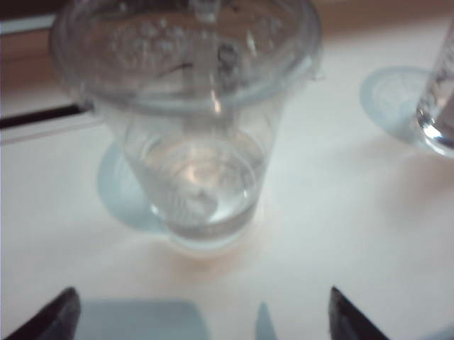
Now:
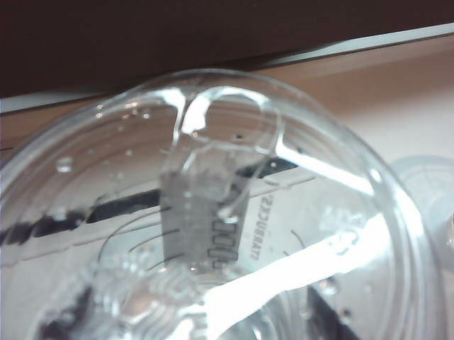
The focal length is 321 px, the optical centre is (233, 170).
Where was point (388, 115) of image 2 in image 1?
[382, 37]
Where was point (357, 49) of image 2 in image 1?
out of view
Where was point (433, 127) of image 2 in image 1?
[419, 47]
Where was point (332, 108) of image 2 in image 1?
[334, 30]
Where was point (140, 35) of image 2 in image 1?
out of view
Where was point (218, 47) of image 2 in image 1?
out of view
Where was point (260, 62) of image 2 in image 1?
out of view
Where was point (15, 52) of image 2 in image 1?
out of view
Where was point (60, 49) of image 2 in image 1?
out of view
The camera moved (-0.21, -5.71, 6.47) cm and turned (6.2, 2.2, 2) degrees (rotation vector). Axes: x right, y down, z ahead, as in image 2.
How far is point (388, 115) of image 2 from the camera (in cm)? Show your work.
Match in image 1: (382, 37)
Lens distortion: small
Without the rotation = (382, 37) rotated by (-6.2, -2.2, -2) degrees = (358, 73)
Disparity in y = 73 - 115 = -42 px
Pixels from centre = 73 - 170 = -97 px
Depth = (focal length * move down - pixels from centre * move ahead) / disparity = (321 * (-5.71) - (-97) * 6.47) / (-42) = (-1832.91 - (-627.59)) / (-42) = -1205.32 / (-42) = 28.7 cm
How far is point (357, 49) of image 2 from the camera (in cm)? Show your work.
Match in image 1: out of view, so can't triangulate
Estimated depth: about 37.7 cm
